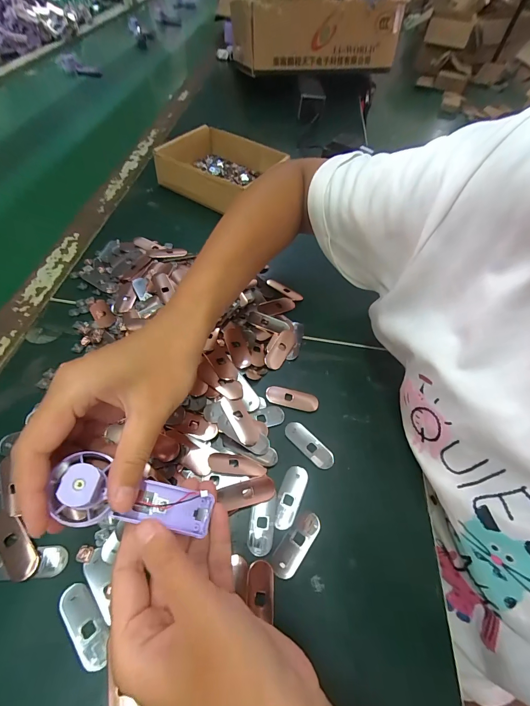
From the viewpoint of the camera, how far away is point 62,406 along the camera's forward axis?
0.535 ft

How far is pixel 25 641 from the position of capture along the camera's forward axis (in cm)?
19.3

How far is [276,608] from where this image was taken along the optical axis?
214 mm

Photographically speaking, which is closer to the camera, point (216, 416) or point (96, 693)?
point (96, 693)

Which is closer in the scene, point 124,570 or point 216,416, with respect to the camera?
point 124,570

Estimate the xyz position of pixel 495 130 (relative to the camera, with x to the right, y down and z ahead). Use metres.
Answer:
(0.136, -0.131, 0.199)

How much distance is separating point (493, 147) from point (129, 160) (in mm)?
565

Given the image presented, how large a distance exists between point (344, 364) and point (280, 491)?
0.149 m

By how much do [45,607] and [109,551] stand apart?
0.152 ft

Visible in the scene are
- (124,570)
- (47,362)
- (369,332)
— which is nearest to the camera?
(124,570)

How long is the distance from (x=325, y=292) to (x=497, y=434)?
10.33 inches

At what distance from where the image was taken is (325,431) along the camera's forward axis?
29.8 cm

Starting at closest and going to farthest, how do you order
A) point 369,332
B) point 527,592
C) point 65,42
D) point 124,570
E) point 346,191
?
1. point 124,570
2. point 527,592
3. point 346,191
4. point 369,332
5. point 65,42

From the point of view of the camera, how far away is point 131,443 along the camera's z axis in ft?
0.590

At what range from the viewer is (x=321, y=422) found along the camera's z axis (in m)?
0.302

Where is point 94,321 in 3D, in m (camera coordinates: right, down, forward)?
(-0.184, -0.034, 0.344)

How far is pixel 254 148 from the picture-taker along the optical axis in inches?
21.04

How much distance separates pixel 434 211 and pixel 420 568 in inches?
10.22

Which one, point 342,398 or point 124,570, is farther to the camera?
point 342,398

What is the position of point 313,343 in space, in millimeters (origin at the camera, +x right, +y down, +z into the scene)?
(53, -10, 362)

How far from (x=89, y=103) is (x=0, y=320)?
0.845 metres

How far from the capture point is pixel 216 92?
0.760 meters

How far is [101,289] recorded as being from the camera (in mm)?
372
